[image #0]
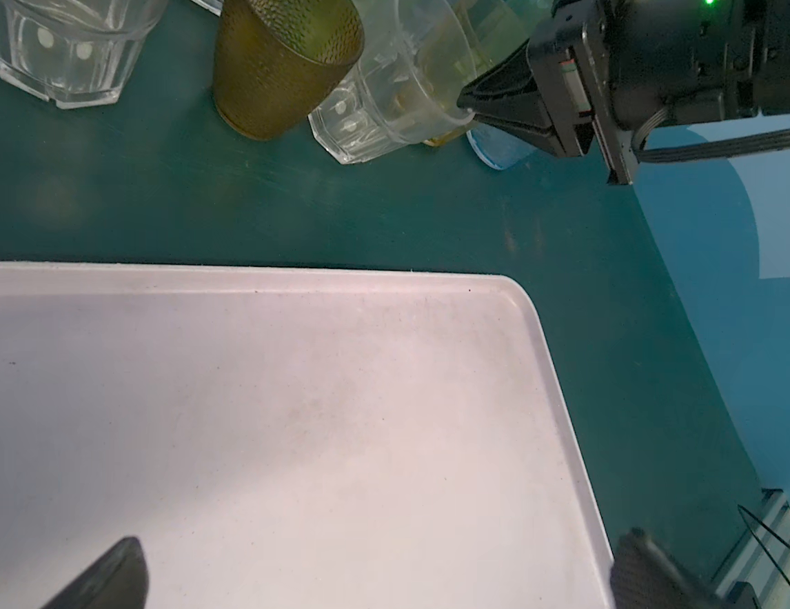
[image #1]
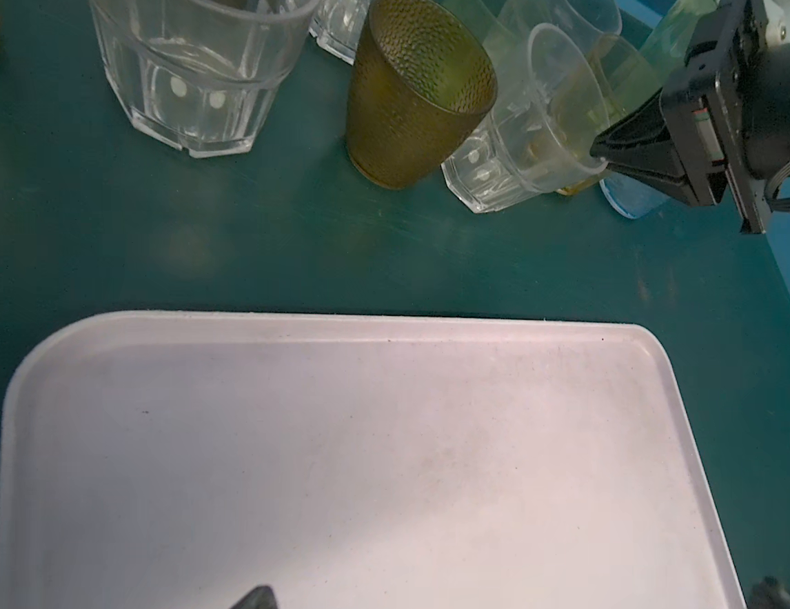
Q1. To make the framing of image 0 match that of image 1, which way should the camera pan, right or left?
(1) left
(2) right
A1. (1)

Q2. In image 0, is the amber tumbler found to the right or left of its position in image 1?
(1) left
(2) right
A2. (1)

